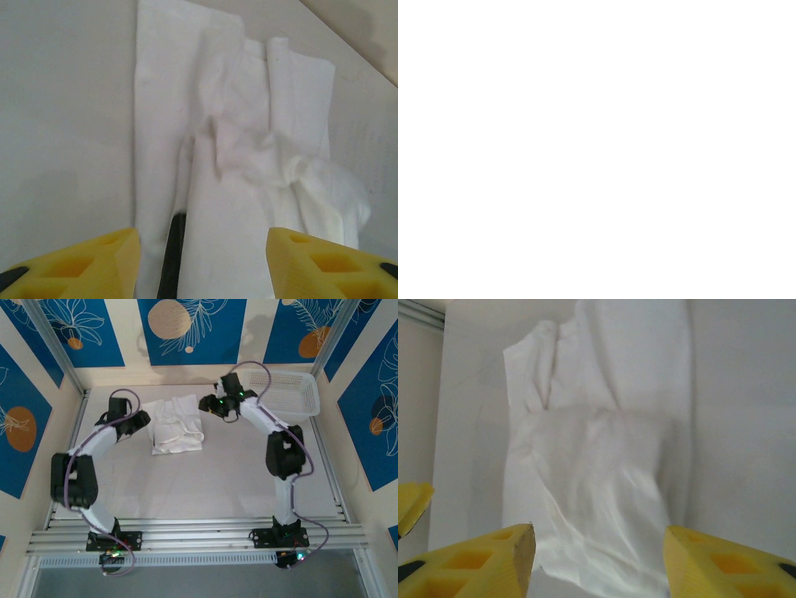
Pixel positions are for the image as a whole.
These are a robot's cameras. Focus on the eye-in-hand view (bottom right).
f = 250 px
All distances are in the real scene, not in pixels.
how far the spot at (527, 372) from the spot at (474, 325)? about 20.7 cm
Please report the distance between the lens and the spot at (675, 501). about 21.6 cm
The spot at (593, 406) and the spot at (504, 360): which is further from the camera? the spot at (504, 360)
